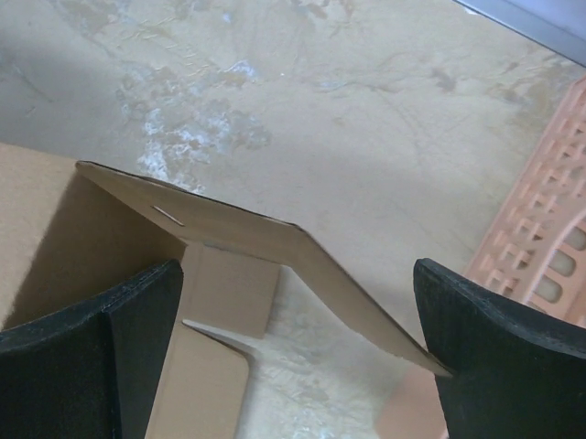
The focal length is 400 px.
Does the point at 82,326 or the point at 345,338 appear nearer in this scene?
the point at 82,326

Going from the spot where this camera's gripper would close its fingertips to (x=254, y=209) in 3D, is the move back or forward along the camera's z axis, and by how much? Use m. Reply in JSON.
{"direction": "forward", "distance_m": 0.151}

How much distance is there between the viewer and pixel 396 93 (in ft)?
1.042

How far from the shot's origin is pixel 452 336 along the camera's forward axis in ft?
0.362

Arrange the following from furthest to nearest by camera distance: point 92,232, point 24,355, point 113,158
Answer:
point 113,158 → point 92,232 → point 24,355

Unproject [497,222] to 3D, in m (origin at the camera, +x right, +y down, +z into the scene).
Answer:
(0.155, 0.002, 0.297)

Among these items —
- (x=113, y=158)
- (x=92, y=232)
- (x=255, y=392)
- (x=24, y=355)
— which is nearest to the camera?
(x=24, y=355)

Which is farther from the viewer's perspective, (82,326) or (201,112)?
(201,112)

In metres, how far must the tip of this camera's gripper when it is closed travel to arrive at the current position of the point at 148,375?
0.061

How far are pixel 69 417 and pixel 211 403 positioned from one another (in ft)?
0.727

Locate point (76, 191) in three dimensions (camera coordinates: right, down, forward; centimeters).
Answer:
(-6.3, -0.8, 11.6)

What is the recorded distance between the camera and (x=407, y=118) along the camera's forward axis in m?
0.315

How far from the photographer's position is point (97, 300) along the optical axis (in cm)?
10.2

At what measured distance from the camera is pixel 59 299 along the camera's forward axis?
11.7 cm

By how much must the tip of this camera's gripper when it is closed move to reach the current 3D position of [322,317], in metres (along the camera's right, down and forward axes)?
(0.021, 0.054, 0.141)

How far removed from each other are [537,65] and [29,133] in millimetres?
409

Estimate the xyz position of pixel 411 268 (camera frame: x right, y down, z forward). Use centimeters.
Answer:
(8.9, 3.7, 29.7)

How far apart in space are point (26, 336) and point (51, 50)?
315 mm

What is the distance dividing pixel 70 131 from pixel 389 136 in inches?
9.69

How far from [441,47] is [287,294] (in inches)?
9.32

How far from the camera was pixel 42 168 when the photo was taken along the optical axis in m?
0.113

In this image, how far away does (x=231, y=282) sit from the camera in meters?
0.292

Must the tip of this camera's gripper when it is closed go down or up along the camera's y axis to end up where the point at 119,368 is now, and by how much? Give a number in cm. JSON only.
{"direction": "down", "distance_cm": 1.9}

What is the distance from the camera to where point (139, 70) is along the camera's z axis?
1.032ft

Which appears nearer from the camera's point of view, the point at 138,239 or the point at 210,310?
the point at 138,239

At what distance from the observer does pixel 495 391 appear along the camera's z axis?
0.086m

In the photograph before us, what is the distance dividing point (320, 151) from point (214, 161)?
81 mm
